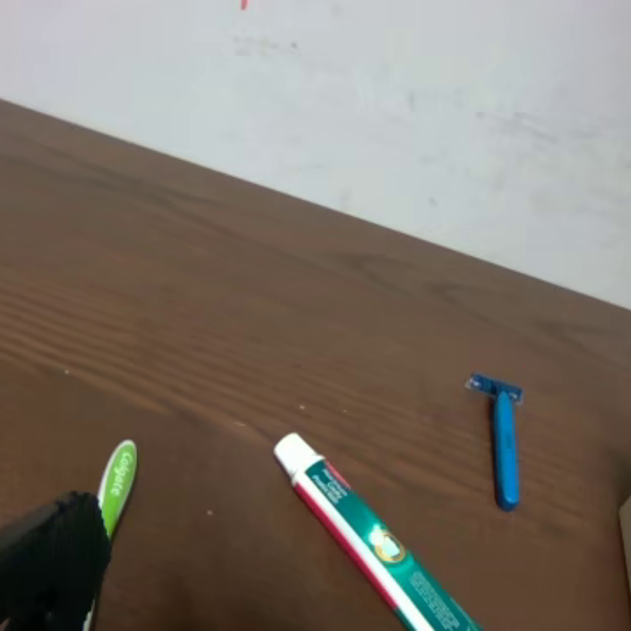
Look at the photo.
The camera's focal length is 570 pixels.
Q1. Must the blue razor at (500, 391) go left or right to be in the horizontal centre of the picture?
A1. left

Q2. Relative to the gripper, is the green toothbrush at (118, 479) positioned on the left or the right in this image?
A2. left

Q3. As the camera sees it, how much left or right, up or down, and forward or back does the blue razor at (500, 391) need to travel to get to the tube at (411, 589)?
A3. 0.077 metres left / 0.069 metres down / 0.152 metres back

Q4. Which is true of the blue razor at (500, 391) compared with the green toothbrush at (118, 479): it is farther from the camera, or it is closer to the camera?
A4. farther

